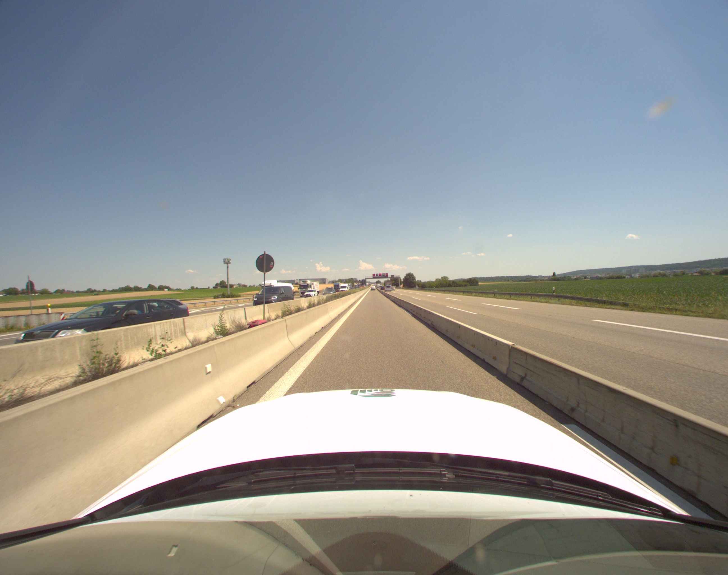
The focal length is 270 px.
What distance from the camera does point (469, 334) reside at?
21.2ft

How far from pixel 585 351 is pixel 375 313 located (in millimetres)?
10546

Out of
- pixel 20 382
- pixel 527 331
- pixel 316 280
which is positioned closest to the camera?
pixel 20 382

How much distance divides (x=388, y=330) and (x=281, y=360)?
180 inches

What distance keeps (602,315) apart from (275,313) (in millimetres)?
16010

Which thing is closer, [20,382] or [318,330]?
[20,382]

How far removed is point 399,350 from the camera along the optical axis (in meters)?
6.52

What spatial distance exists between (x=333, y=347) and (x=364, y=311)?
10.2 meters

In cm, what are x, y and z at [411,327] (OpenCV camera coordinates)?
(156, 152, 1009)

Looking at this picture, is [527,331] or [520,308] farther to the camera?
[520,308]

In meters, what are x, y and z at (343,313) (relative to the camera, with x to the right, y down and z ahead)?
(-1.54, 1.61, 16.33)

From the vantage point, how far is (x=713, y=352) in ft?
19.6

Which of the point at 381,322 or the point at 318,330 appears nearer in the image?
the point at 318,330

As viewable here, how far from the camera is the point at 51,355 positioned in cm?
437

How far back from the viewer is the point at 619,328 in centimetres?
935

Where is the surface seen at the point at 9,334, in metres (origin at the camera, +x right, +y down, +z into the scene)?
(-19.61, 2.62, 14.83)

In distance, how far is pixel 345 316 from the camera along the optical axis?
559 inches

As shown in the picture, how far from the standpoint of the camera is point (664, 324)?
1000 cm

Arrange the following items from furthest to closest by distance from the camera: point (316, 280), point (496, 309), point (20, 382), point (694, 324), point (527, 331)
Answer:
1. point (316, 280)
2. point (496, 309)
3. point (694, 324)
4. point (527, 331)
5. point (20, 382)

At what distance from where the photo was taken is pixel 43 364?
4252mm

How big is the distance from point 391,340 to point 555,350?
3.92 meters

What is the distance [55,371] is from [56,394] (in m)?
3.82

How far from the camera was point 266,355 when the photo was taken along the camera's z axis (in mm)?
5175
